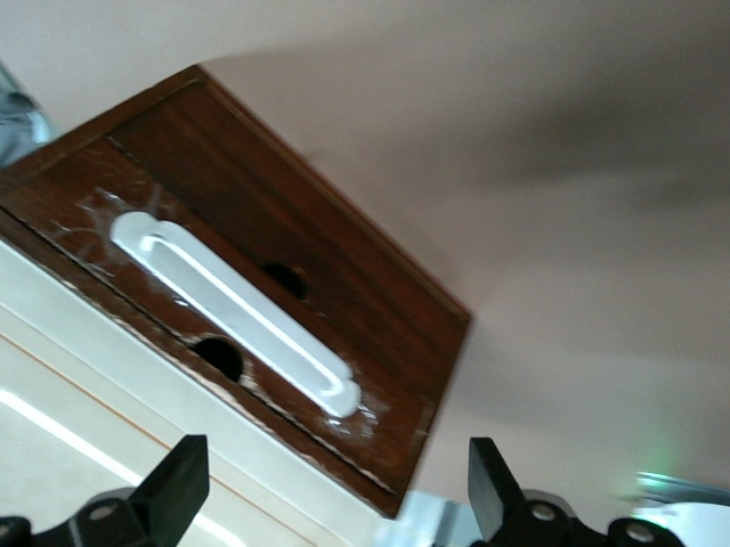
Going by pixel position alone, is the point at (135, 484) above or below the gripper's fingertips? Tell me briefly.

In the photo, the point at (135, 484) is below the gripper's fingertips.

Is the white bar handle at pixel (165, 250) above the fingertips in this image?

Yes.

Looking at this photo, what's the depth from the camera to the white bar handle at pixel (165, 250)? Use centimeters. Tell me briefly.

I'd say 29.5 centimeters.

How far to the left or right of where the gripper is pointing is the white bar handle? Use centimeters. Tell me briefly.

Probably 12.2 centimeters to the left.

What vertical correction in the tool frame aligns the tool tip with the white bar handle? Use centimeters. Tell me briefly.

4.9 centimeters up in the tool frame.

